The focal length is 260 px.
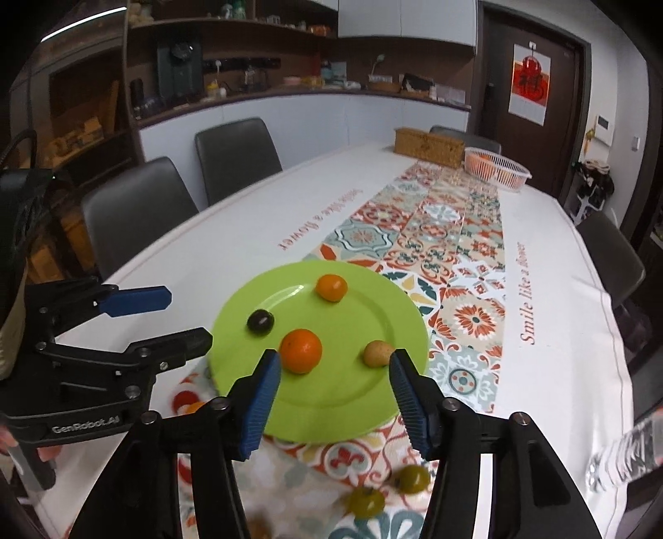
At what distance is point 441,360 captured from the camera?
244mm

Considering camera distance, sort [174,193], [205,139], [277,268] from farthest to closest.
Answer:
[205,139], [174,193], [277,268]

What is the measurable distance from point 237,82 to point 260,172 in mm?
821

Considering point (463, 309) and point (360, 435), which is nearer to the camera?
point (360, 435)

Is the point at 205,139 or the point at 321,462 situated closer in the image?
the point at 321,462

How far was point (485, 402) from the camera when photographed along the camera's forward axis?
205 millimetres

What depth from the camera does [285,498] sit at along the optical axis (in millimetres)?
148

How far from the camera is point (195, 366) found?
0.23 metres

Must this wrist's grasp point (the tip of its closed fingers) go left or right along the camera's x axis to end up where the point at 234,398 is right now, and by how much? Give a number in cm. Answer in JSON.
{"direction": "left", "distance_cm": 3.8}

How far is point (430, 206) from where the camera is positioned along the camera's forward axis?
0.51 m

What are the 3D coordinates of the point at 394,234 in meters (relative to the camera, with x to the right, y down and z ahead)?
(0.100, -0.087, 0.421)

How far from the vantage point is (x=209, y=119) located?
79.9 centimetres

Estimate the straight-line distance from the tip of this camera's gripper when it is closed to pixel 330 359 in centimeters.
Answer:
11.9

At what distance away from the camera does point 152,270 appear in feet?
1.15

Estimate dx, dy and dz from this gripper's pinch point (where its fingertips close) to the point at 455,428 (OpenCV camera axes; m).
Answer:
(0.036, 0.008, -0.066)

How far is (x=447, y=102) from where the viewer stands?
1.37 metres

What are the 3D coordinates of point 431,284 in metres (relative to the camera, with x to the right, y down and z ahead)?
(0.131, -0.002, 0.331)

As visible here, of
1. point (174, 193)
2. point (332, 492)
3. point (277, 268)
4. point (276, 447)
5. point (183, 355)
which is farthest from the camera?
point (174, 193)

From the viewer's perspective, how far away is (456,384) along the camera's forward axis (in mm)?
222

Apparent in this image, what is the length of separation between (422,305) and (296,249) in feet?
0.67

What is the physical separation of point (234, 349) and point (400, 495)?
0.675 ft

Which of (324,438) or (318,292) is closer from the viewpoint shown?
(324,438)

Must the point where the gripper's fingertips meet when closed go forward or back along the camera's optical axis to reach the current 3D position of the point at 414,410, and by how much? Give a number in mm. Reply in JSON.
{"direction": "back", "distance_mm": 48}

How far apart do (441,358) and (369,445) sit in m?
0.12

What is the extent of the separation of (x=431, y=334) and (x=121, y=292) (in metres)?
0.30

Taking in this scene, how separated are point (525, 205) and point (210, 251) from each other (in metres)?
0.83

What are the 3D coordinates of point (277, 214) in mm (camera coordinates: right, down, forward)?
(-111, -135, 470)
